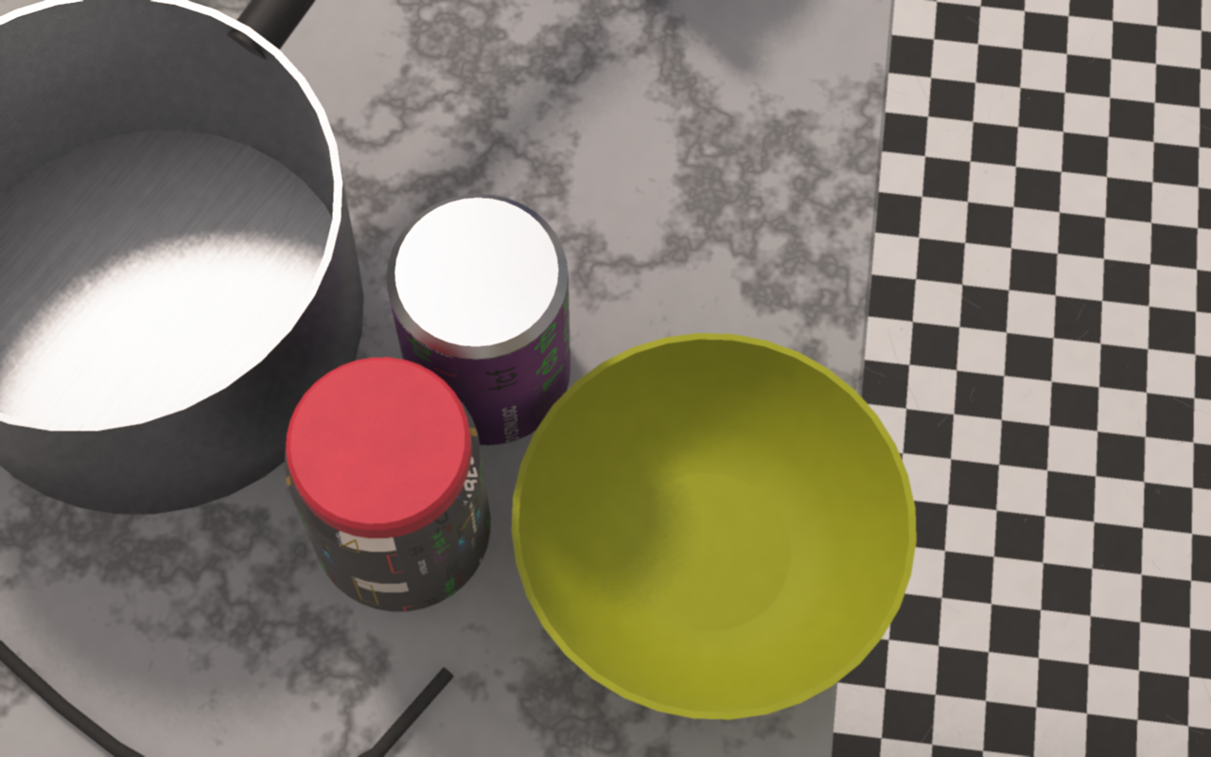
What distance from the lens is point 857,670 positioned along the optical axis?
172.6cm

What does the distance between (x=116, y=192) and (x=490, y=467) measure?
0.734ft

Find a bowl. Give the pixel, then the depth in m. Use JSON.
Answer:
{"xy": [713, 526], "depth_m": 0.898}

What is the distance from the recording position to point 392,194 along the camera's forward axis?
0.962 metres

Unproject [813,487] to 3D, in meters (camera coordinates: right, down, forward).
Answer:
(0.091, 0.048, 0.897)

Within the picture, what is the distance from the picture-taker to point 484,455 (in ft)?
2.997

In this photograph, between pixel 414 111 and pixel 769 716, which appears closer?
pixel 769 716

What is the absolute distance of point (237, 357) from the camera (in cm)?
92.6

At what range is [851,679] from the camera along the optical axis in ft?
5.653

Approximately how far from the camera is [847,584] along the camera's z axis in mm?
873

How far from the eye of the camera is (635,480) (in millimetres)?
904

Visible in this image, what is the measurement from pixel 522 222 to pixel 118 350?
0.215 m

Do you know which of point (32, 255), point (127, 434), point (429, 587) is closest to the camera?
point (127, 434)

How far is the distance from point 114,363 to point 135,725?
0.166 m

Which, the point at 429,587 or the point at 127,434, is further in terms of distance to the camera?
the point at 429,587

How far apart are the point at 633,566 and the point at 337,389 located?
0.548 ft

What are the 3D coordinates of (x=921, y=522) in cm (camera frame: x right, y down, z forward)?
(27.5, 12.6, 177.5)

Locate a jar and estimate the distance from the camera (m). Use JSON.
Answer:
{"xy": [389, 484], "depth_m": 0.787}

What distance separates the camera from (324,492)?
78.5 cm
